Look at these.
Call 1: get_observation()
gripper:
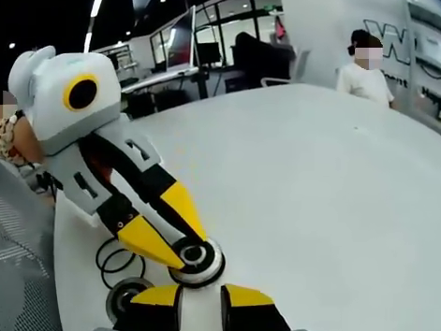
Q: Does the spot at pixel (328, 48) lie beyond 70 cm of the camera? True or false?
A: true
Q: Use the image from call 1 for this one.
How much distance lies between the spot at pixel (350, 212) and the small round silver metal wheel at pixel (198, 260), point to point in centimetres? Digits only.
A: 17
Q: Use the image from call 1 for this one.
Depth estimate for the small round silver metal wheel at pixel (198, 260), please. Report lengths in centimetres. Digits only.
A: 12
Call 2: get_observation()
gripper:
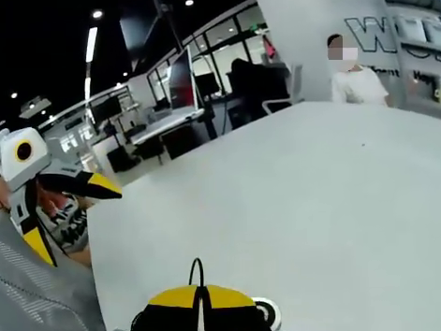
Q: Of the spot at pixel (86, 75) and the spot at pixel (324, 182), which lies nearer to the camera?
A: spot at pixel (324, 182)
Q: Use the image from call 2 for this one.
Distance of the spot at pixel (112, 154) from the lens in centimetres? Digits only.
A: 335
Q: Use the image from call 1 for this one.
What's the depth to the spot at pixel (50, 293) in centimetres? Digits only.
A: 11
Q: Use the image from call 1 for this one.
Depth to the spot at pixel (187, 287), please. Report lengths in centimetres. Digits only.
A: 12
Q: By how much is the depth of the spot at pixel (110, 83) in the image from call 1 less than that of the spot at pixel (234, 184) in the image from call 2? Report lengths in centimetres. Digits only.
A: 26
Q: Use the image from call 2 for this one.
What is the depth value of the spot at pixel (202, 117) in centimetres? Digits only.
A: 78
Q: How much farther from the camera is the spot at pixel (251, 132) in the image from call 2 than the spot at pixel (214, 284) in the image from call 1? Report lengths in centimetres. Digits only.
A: 56
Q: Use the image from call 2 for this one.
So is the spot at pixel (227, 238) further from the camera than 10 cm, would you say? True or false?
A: true
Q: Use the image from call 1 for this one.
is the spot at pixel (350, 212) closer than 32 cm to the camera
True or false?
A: true
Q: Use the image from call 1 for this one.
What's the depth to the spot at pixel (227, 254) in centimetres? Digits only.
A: 15
